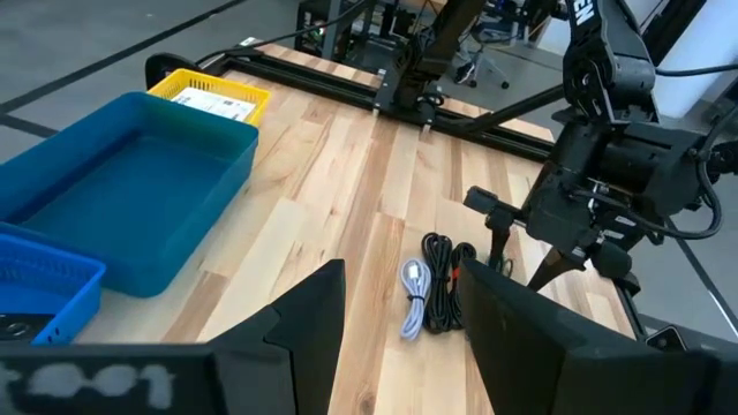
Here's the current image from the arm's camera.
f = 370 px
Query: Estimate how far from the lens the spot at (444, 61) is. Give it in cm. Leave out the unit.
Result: 66.7
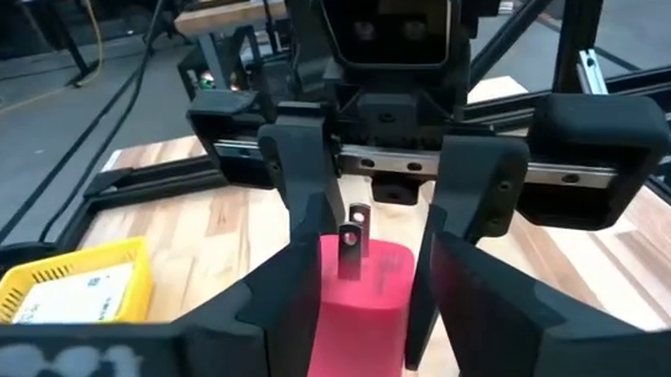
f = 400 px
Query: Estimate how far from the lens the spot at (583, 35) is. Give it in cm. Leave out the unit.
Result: 53.0
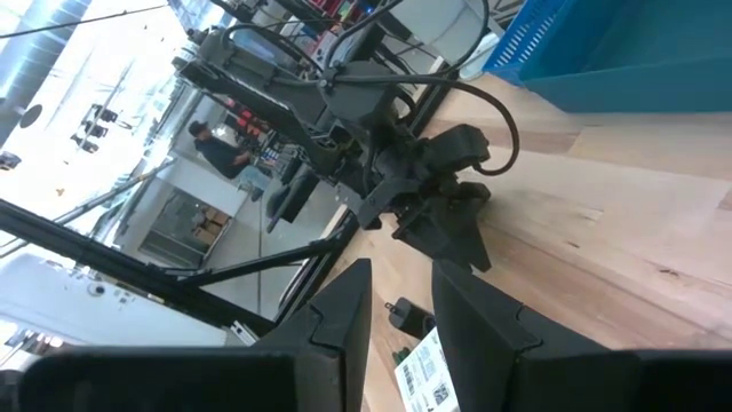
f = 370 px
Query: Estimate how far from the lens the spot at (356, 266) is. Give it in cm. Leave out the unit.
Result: 9.9
